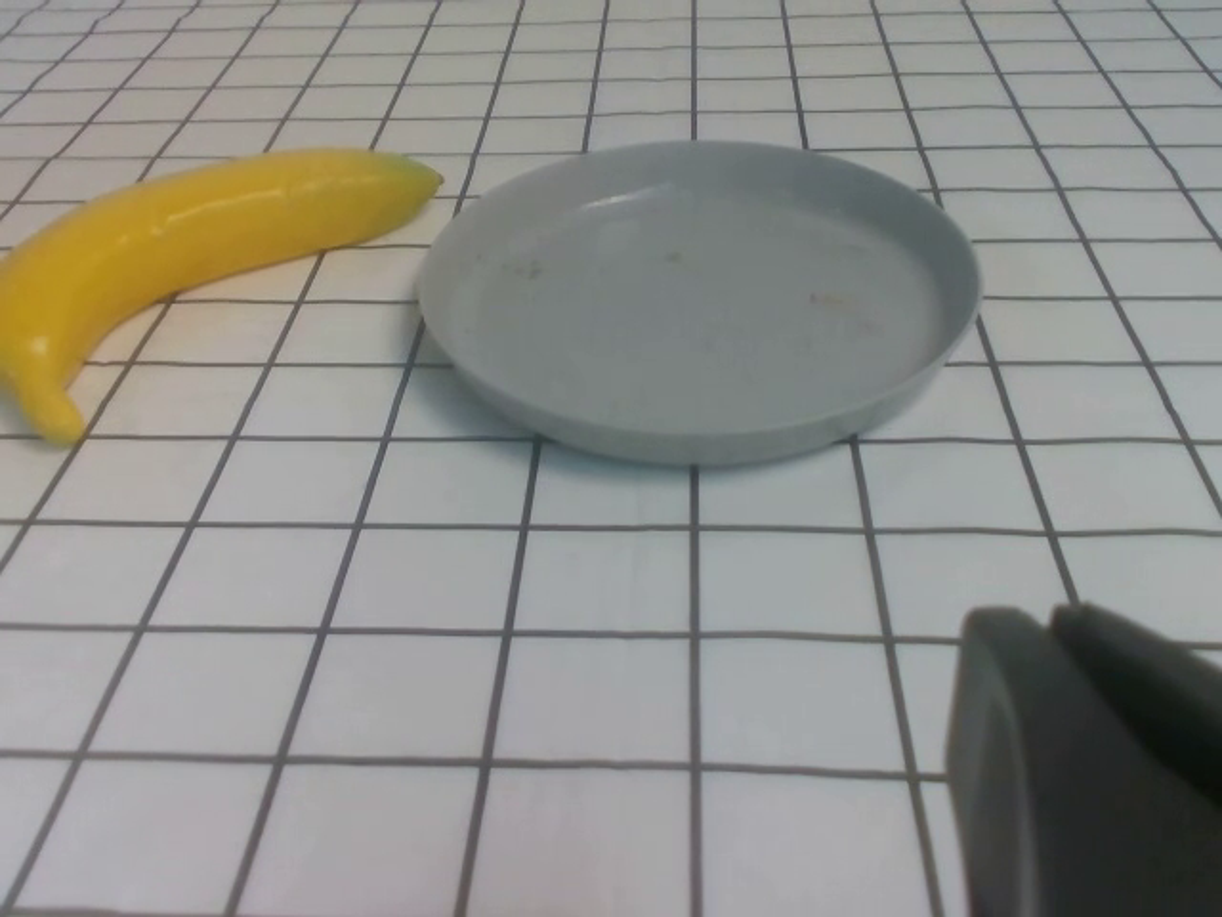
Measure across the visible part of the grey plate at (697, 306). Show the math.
True span ≈ 18.9 cm
Edge pixels: (419, 304), (978, 304)
Span in pixels = 978 − 419 = 559 px
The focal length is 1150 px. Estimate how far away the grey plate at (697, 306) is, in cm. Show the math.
Distance from the camera = focal length × true span / span in pixels = 1150 × 18.9 / 559 = 38.9 cm
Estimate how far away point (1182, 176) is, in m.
0.484
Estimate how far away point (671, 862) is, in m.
0.253
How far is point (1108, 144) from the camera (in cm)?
50.9
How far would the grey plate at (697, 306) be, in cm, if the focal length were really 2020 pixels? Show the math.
Distance from the camera = focal length × true span / span in pixels = 2020 × 18.9 / 559 = 68.3 cm
